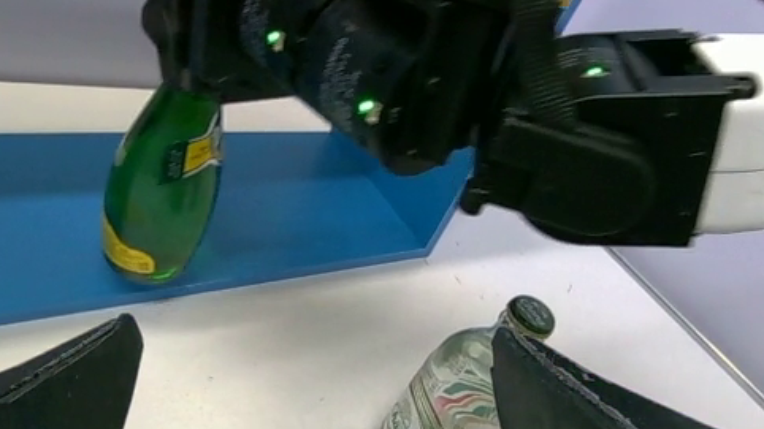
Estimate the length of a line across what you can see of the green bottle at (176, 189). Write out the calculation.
Actual size ≈ 6.4 cm
Opposite edges: (111, 171), (215, 201)
Size in the image = sqrt((215 - 111)^2 + (201 - 171)^2) = 108 px
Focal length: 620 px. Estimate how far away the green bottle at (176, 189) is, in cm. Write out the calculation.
Distance = focal length * actual size / size in the image = 620 * 6.4 / 108 = 36.7 cm
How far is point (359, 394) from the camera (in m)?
0.47
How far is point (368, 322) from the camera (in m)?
0.53
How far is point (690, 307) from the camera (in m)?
0.78
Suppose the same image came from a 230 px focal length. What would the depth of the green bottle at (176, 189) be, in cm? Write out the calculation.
Distance = focal length * actual size / size in the image = 230 * 6.4 / 108 = 13.6 cm
